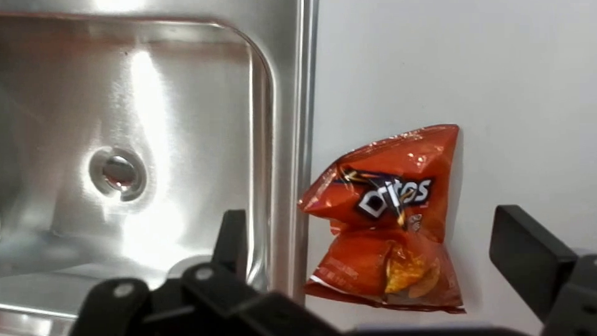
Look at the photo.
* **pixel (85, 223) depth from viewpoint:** 0.552 meters.
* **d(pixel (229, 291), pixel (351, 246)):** 0.232 meters.
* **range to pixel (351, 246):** 0.329 meters.
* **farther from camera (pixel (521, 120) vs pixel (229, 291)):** Pixel (521, 120).
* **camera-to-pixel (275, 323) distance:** 0.090 meters.
